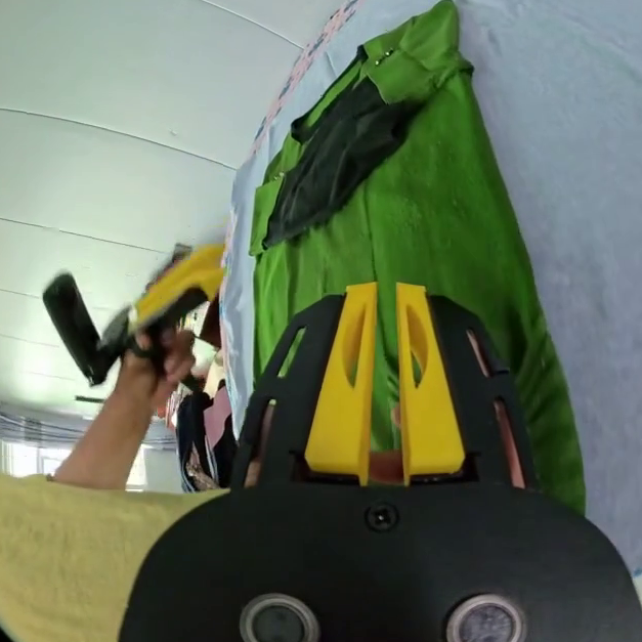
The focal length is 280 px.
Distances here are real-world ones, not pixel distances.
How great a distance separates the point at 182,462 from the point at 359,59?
1873mm

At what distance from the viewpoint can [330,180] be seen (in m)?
0.395

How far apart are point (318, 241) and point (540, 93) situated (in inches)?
13.68

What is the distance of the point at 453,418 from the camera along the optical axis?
0.211 ft

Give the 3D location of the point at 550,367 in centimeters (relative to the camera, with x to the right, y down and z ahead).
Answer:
(14.7, 3.4, 14.4)

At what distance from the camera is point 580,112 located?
0.403ft

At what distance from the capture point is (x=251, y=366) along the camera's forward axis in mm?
619

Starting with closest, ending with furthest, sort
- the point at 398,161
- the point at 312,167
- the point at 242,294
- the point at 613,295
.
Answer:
the point at 613,295 < the point at 398,161 < the point at 312,167 < the point at 242,294

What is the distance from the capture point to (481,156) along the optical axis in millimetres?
198

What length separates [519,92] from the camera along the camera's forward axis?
0.168 metres

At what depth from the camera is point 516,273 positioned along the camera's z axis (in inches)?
6.75

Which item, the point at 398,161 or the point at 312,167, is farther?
the point at 312,167

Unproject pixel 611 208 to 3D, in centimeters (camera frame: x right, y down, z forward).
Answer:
(19.4, -7.6, 11.5)

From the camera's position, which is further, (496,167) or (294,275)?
(294,275)

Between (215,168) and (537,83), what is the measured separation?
1362 mm

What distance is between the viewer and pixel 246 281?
724 millimetres

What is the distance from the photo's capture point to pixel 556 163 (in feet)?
0.484

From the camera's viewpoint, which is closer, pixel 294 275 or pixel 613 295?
pixel 613 295

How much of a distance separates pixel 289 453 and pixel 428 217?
0.821 feet

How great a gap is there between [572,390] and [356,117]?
427 mm

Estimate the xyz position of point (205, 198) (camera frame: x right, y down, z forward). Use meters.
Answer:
(-0.607, -0.594, 1.323)

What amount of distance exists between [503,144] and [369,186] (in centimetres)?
17.5

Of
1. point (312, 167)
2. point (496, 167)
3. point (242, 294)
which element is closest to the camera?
point (496, 167)
